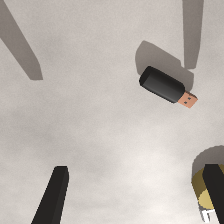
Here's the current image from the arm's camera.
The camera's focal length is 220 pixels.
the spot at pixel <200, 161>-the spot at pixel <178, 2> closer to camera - The spot at pixel <178, 2>.
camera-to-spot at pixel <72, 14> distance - 0.11 m.
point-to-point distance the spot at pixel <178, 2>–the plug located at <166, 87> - 0.05 m.
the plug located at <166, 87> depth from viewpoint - 0.13 m.
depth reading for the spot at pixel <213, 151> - 0.18 m.
